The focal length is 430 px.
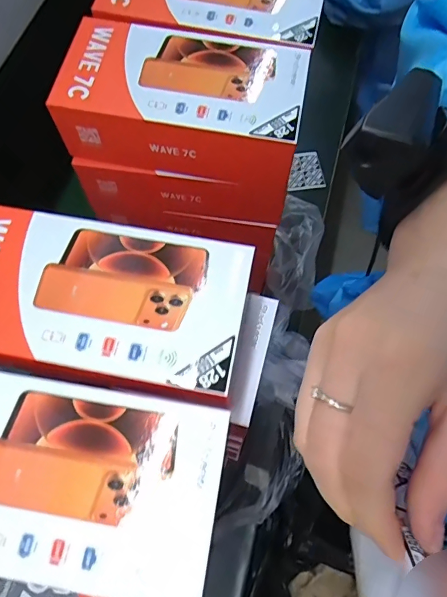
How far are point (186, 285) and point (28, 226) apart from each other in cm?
10.9

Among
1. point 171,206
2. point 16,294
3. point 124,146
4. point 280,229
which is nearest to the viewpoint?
point 16,294

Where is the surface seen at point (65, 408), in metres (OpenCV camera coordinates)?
(-0.083, 0.058, 0.227)

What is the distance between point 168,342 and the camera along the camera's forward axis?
0.789ft

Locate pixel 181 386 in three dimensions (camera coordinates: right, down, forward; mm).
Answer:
(-23, 47, 232)

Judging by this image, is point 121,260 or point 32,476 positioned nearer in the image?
point 32,476

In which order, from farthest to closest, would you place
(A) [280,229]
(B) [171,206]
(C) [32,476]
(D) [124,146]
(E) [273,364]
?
(A) [280,229] → (E) [273,364] → (B) [171,206] → (D) [124,146] → (C) [32,476]

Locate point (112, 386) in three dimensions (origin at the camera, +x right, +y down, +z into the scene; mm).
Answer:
(-60, 47, 233)

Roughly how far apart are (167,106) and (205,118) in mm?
30

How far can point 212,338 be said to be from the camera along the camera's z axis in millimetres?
242

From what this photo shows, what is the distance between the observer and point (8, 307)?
25.2 centimetres

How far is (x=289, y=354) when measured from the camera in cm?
68.3

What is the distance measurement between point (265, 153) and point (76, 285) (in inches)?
6.50

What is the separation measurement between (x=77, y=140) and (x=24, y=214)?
0.321 feet

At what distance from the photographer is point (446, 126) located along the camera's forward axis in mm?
189

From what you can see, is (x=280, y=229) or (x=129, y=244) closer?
(x=129, y=244)

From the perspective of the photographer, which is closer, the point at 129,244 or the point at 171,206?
the point at 129,244

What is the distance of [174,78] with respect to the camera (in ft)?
1.06

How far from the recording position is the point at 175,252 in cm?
26.2

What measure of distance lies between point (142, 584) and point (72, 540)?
0.126 ft

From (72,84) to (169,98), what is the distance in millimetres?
73

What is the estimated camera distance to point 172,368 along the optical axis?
0.774ft

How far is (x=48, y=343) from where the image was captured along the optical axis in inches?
9.54
